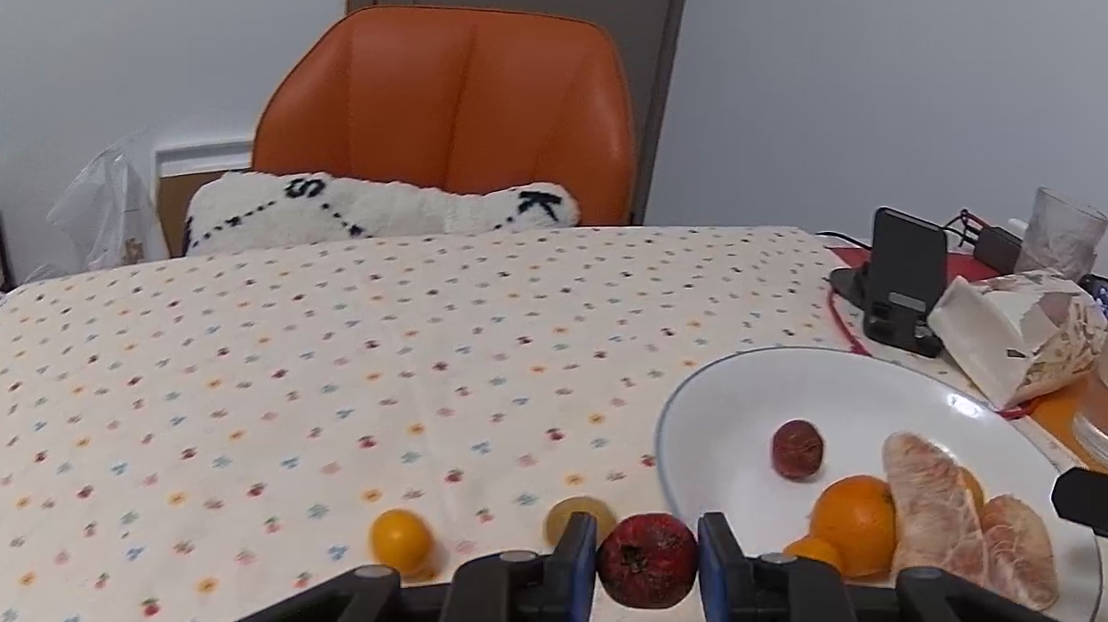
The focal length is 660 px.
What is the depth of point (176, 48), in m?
1.116
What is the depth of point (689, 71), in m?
1.635
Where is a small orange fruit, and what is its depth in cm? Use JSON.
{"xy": [400, 538], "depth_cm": 21.7}
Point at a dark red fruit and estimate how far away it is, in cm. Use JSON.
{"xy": [646, 561], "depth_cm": 13.4}
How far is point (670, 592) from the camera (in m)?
0.135
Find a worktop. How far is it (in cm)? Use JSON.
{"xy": [212, 381], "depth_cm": 28.9}
